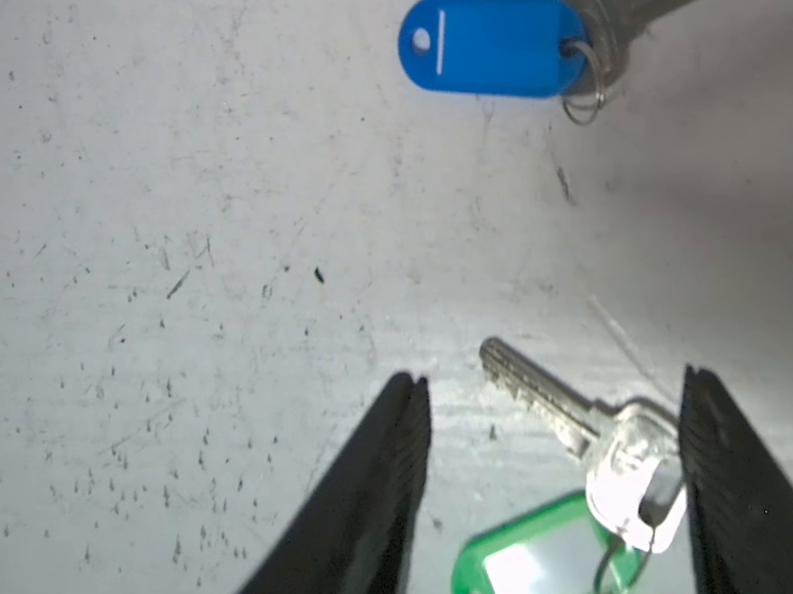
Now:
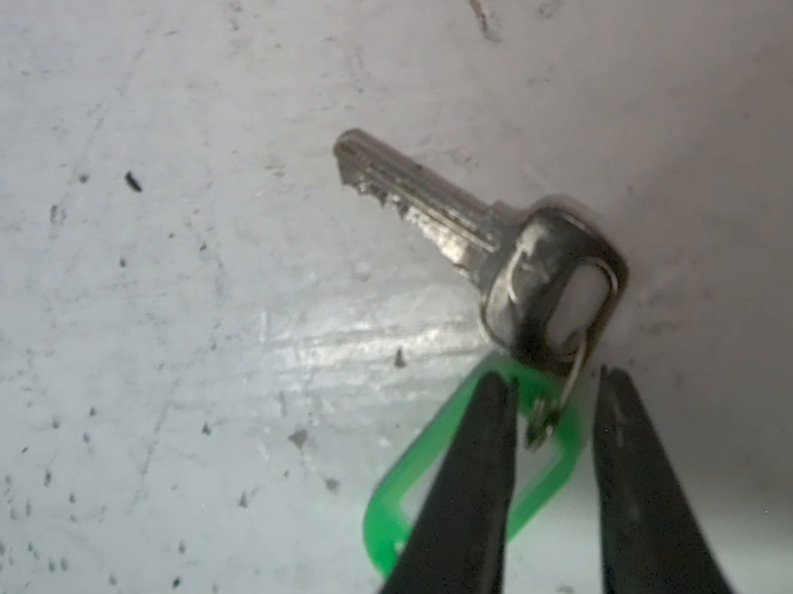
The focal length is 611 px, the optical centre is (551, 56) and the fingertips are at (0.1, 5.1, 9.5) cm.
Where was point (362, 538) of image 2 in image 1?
[451, 576]
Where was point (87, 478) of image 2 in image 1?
[267, 490]
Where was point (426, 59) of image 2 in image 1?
[524, 211]
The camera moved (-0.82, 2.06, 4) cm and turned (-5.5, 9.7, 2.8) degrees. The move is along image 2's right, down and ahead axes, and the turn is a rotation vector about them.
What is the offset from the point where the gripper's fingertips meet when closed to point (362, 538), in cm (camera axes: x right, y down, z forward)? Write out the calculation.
Match in image 1: (451, 576)
Lens distortion: small, but non-square pixels can throw off triangulation
Depth: about 11.2 cm
Right of the camera: about -3.5 cm
Down from the camera: about 8.3 cm
From the fingertips = (right, down, depth) - fingertips = (-3.5, 8.3, 11.2) - (0.1, 5.1, 9.5) = (-3.6, 3.2, 1.7) cm
Would closing now pinch that exact spot? no
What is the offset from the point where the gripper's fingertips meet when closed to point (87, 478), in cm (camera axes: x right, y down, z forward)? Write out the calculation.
Match in image 1: (267, 490)
Lens distortion: small
Without the rotation = (267, 490) rotated by (5.5, -9.7, -2.8) degrees = (175, 458)
Parallax in x = 175 - 87 = 88 px
Pixels from centre = 175 - 551 = -376 px
Depth = (focal length * move right - pixels from centre * move ahead) / parallax = (611 * (-0.82) - (-376) * 4) / 88 = (-501.02 - (-1504)) / 88 = 1002.98 / 88 = 11.4 cm
Right of the camera: about -8.7 cm
Down from the camera: about 7.4 cm
From the fingertips = (right, down, depth) - fingertips = (-8.7, 7.4, 11.4) - (0.1, 5.1, 9.5) = (-8.8, 2.3, 1.9) cm
Would closing now pinch that exact spot? no
